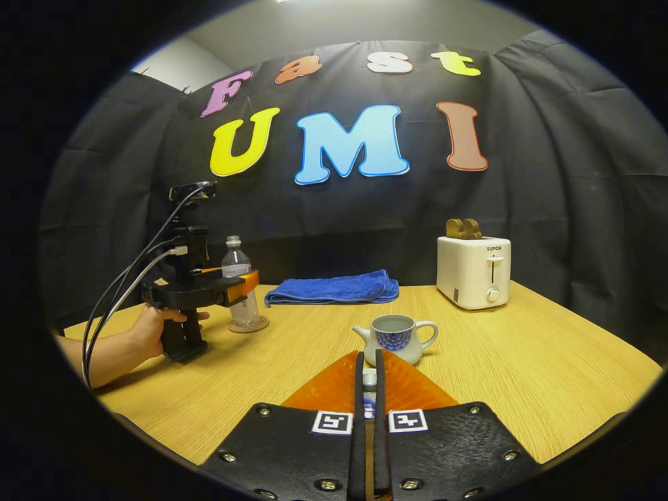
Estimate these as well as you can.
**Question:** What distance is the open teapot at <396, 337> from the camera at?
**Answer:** ~9.5 inches

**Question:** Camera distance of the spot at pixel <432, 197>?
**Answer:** ~23.6 inches

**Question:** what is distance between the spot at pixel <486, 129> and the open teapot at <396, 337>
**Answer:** ~31.4 inches

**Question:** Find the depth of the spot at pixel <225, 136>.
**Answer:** ~28.7 inches

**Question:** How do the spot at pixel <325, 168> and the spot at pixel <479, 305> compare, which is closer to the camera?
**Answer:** the spot at pixel <479, 305>

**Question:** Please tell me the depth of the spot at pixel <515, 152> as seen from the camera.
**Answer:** ~20.0 inches

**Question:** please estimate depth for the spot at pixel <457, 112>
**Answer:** ~21.3 inches

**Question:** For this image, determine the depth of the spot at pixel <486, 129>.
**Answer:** ~20.6 inches

